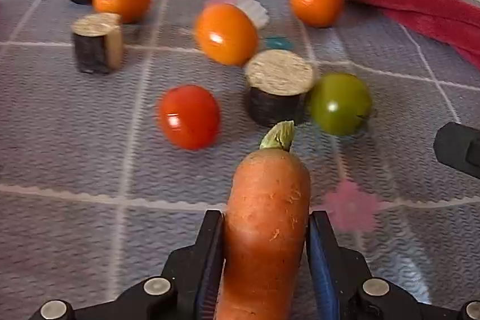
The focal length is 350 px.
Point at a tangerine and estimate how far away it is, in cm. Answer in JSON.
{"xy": [316, 1], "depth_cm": 23.2}
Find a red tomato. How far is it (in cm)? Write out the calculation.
Pixel: (190, 117)
Edges: (189, 84), (189, 150)
Span in pixels = 150 - 84 = 66 px
True span ≈ 2.9 cm
Depth = focal length × true span / span in pixels = 350 × 2.9 / 66 = 15.4 cm
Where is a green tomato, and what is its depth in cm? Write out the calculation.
Pixel: (341, 104)
Edges: (321, 130), (358, 77)
Span in pixels = √((358 - 321)² + (130 - 77)²) = 65 px
True span ≈ 3.2 cm
Depth = focal length × true span / span in pixels = 350 × 3.2 / 65 = 17.2 cm
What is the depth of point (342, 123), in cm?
16.7
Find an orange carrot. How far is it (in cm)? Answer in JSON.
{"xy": [262, 261], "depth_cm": 9.8}
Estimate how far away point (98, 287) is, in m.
0.110
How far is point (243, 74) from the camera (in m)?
0.201
